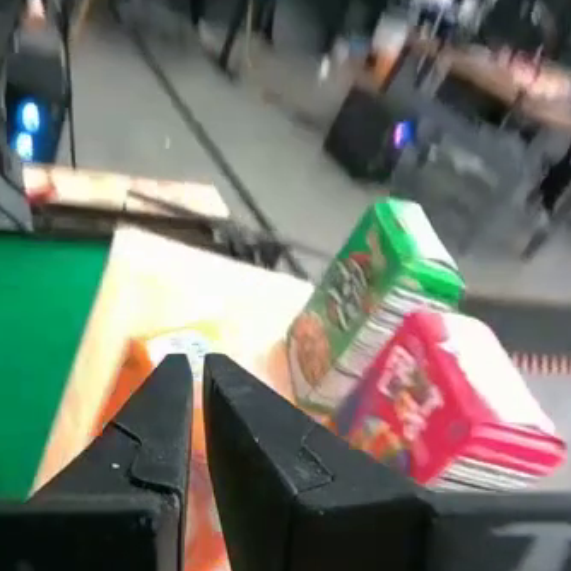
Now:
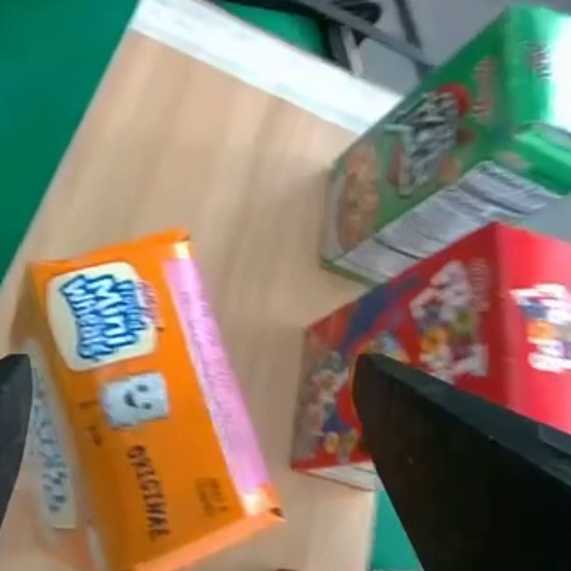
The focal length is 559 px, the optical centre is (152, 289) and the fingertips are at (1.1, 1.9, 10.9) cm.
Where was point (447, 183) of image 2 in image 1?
[372, 311]
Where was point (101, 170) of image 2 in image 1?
[113, 352]
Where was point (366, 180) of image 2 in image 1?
[315, 332]
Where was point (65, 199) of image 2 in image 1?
[88, 373]
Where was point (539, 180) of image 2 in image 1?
[431, 295]
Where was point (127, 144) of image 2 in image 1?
[129, 333]
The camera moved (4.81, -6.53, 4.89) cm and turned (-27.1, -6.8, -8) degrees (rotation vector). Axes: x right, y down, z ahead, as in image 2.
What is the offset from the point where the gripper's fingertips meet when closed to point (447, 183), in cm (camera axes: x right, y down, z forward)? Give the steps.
Same point in image 1: (372, 311)
Lens distortion: small
Corrected for the turn = (372, 311) rotated by (27.1, 6.8, 8) degrees = (492, 66)
Shift in y = 66 - 183 = -117 px
Pixels from centre = 66 - 289 = -223 px
Depth = (focal length · move down - pixels from centre · move ahead) / shift = (559 · (-6.53) - (-223) · 4.89) / (-117) = (-3650.27 - (-1090.47)) / (-117) = -2559.8 / (-117) = 21.9 cm
Right of the camera ≈ 11.7 cm
Down from the camera ≈ -4.2 cm
From the fingertips = (right, down, depth) - fingertips = (11.7, -4.2, 21.9) - (1.1, 1.9, 10.9) = (10.6, -6.1, 11.0) cm
Would the fingertips close on that exact spot? no
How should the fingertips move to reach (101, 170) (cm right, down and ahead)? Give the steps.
Same point in image 1: (113, 352)
Lens distortion: small
Corrected for the turn = (113, 352) rotated by (27.1, 6.8, 8) degrees = (191, 77)
Shift in y = 77 - 170 = -93 px
Pixels from centre = 77 - 289 = -212 px
Depth = (focal length · move down - pixels from centre · move ahead) / shift = (559 · (-6.53) - (-212) · 4.89) / (-93) = (-3650.27 - (-1036.68)) / (-93) = -2613.59 / (-93) = 28.1 cm
Right of the camera = (x - centre x) · depth / focal length = (101 - 152) · 28.1 / 559 = -2.6 cm
Down from the camera = (y - centre y) · depth / focal length = (170 - 289) · 28.1 / 559 = -6.0 cm
From the fingertips = (right, down, depth) - fingertips = (-2.6, -6.0, 28.1) - (1.1, 1.9, 10.9) = (-3.7, -7.9, 17.2) cm
Would the fingertips close on that exact spot? no
